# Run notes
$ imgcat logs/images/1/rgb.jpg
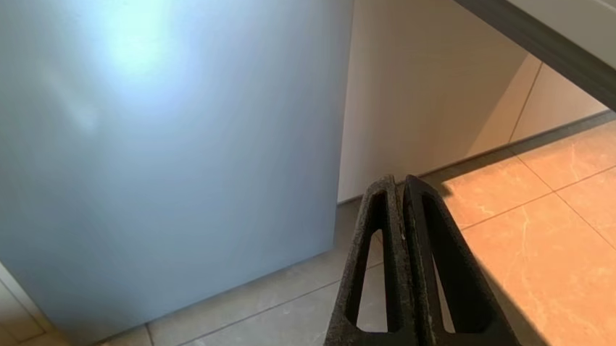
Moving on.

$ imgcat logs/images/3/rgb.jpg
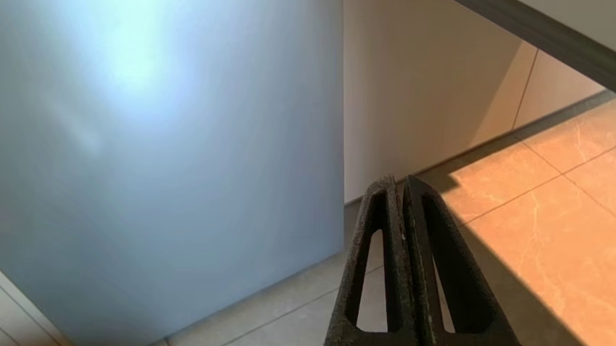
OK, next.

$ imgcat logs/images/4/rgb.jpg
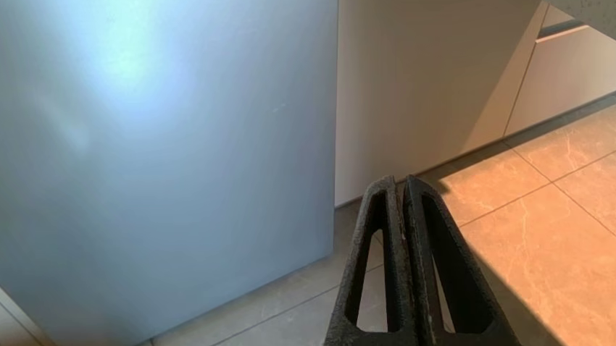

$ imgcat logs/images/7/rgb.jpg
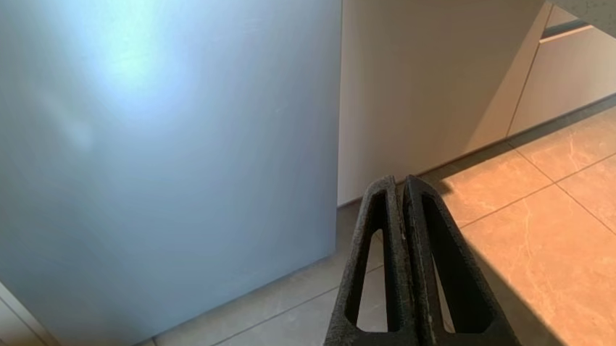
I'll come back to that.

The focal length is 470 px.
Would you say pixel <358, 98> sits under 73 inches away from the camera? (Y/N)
Y.

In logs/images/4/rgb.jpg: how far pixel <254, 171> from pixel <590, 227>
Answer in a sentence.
Measured point to point, pixel <254, 171> and pixel <590, 227> are 36.1 inches apart.

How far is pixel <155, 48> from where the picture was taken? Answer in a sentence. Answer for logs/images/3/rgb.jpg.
The distance between the lens and pixel <155, 48> is 25.0 inches.

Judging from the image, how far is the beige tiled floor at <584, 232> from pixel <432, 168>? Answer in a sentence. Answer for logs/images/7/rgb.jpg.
The actual distance between the beige tiled floor at <584, 232> and pixel <432, 168> is close to 17.2 inches.

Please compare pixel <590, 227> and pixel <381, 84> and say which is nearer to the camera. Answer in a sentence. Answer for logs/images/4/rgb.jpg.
Of pixel <590, 227> and pixel <381, 84>, the lower depth value goes to pixel <381, 84>.

